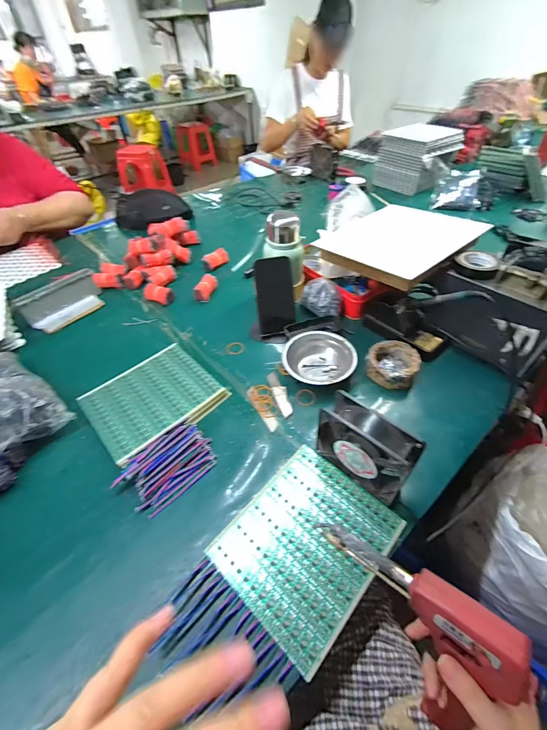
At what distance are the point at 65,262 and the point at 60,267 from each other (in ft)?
0.063

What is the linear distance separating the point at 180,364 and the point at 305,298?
291 mm

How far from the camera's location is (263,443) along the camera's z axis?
47.8cm

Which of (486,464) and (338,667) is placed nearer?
(338,667)

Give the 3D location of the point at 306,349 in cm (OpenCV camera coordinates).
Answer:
(6.1, -2.9, 56.8)

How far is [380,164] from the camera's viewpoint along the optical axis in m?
1.248

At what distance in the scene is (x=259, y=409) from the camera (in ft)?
1.713

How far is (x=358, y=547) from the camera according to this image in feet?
0.991

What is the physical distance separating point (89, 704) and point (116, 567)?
10.81 inches

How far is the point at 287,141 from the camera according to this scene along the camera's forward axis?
5.219ft

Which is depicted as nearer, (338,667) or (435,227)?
(338,667)

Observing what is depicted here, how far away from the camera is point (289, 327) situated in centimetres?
62.4

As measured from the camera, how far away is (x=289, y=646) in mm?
318

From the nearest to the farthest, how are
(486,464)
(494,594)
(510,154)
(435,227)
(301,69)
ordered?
(435,227) → (494,594) → (486,464) → (510,154) → (301,69)

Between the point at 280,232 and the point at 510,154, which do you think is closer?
the point at 280,232

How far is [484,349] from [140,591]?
63.7 centimetres

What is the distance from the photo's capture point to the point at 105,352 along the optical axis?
2.176ft

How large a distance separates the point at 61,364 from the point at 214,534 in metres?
0.500

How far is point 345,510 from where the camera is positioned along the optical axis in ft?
1.325

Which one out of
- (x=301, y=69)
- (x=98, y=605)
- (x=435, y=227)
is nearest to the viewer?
(x=98, y=605)

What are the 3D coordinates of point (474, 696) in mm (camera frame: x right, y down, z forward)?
(154, 254, 237)

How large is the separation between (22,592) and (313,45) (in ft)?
6.533

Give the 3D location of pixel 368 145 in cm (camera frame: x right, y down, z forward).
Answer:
(47.3, -109.6, 154.6)
